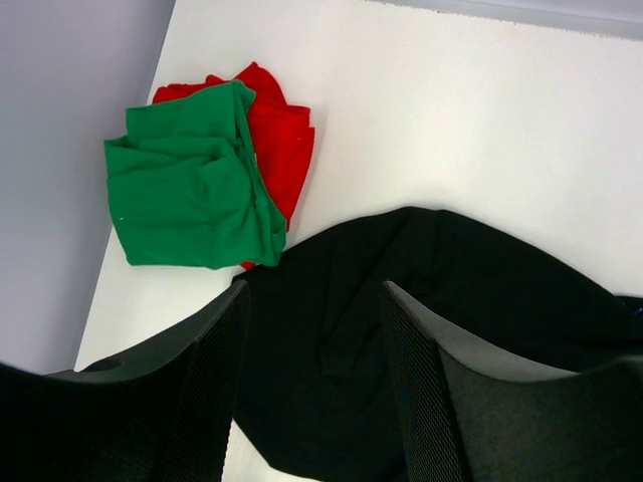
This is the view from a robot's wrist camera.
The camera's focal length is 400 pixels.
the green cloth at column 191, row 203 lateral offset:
Left 15.5 cm.
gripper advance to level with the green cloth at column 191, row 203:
26.7 cm.
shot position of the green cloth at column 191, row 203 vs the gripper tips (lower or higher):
Higher.
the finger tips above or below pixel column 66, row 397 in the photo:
Above.
